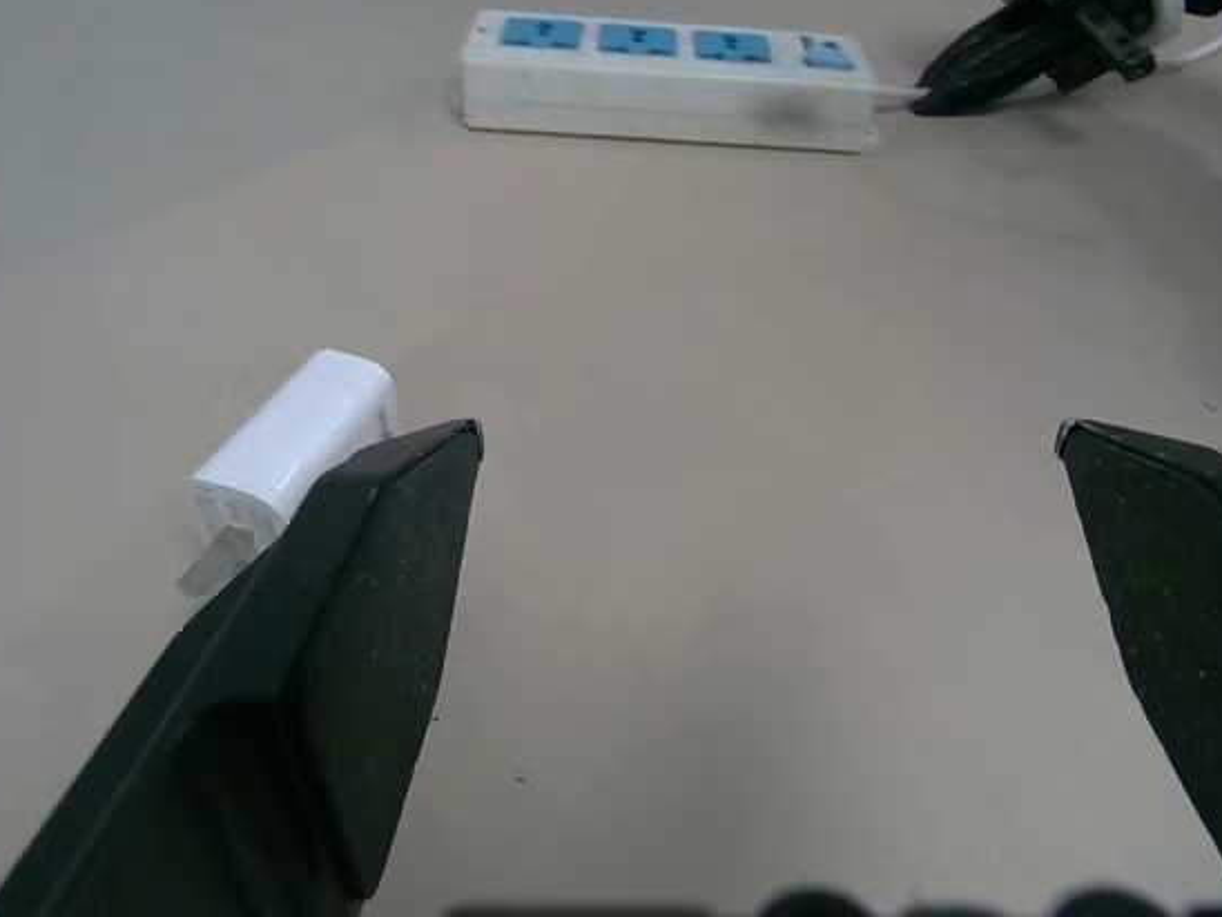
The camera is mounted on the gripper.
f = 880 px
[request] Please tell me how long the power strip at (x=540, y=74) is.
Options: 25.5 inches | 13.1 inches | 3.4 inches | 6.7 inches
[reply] 6.7 inches
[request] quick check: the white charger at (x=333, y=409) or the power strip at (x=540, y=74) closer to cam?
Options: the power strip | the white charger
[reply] the white charger
